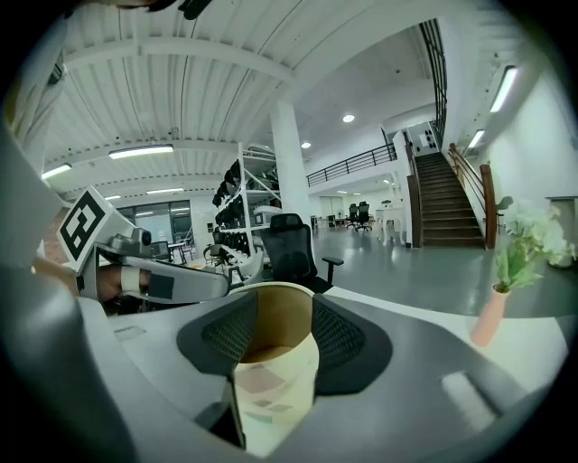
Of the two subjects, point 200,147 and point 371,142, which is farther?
point 371,142

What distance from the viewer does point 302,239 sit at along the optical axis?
54.17 inches

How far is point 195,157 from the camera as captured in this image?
278.4cm

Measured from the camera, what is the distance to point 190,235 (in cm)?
444.9

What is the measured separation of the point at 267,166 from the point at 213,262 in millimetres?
2813

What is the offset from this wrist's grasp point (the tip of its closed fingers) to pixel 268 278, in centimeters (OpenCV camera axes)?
(-11.3, 28.3, 74.8)

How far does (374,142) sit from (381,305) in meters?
6.695

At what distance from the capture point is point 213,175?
13.159 feet

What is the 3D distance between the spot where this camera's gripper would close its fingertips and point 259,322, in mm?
209

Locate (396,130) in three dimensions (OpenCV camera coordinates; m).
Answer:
(4.307, -3.827, 3.855)

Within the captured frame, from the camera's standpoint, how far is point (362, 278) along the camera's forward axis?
155.9 centimetres

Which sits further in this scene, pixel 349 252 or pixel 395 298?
pixel 349 252

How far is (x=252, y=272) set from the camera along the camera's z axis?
1305 millimetres

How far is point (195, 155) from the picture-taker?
270.0 centimetres

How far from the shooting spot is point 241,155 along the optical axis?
4.431 feet

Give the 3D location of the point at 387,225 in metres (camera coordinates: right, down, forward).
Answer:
(2.183, -0.040, 2.567)

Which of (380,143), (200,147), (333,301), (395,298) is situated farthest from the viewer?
(380,143)

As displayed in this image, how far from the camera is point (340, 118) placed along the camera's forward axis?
14.302 ft

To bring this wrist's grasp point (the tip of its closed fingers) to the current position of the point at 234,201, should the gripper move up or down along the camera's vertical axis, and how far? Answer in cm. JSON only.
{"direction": "up", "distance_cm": 33.9}

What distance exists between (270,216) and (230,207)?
1.576 ft

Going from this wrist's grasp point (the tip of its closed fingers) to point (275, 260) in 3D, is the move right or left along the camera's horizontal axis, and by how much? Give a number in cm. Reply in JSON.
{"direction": "left", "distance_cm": 9.8}

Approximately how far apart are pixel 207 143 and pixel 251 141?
872 mm

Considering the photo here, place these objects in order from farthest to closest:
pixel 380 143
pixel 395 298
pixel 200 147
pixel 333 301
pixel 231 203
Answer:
pixel 380 143, pixel 200 147, pixel 231 203, pixel 395 298, pixel 333 301

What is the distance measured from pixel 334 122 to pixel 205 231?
260.28 inches

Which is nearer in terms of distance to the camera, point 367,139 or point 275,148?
point 275,148

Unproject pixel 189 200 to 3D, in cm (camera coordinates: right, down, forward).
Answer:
(-367.5, -102.1, 445.0)

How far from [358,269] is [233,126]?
3.095 m
